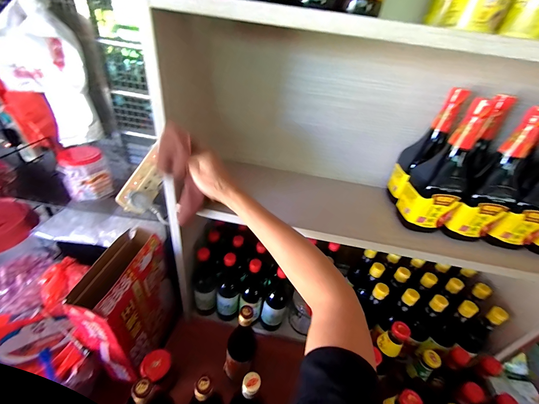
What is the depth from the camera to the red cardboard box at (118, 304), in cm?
64.2
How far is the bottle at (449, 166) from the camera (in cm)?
47.9
